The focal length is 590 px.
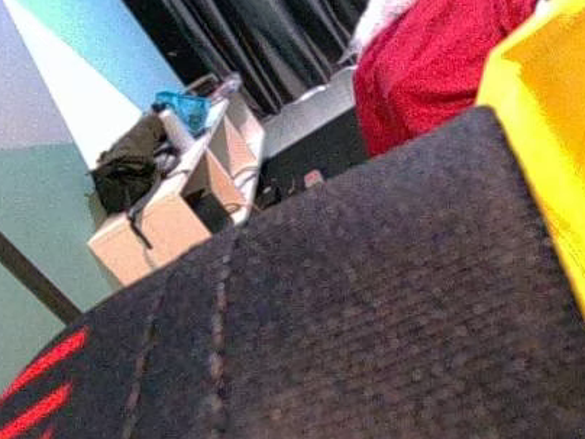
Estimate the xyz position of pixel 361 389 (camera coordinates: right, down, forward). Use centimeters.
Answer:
(0.8, 2.0, 6.9)

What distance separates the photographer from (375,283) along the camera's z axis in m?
0.07

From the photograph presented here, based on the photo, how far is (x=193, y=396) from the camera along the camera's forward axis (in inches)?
2.87

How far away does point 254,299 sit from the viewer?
0.266 ft

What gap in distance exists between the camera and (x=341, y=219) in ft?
0.28

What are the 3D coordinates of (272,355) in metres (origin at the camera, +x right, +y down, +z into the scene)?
(-0.002, 0.016, 0.072)

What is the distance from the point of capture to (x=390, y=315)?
0.232 ft

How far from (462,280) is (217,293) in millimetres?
35

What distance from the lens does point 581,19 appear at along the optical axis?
270 mm

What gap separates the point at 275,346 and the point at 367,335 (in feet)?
0.04

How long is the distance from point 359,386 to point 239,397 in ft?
0.05

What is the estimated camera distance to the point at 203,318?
0.273 ft

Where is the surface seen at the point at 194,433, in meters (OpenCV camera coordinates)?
(-0.011, 0.025, 0.071)

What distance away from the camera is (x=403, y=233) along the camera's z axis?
78 millimetres

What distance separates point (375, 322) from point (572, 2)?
261mm

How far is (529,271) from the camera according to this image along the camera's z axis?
68 millimetres
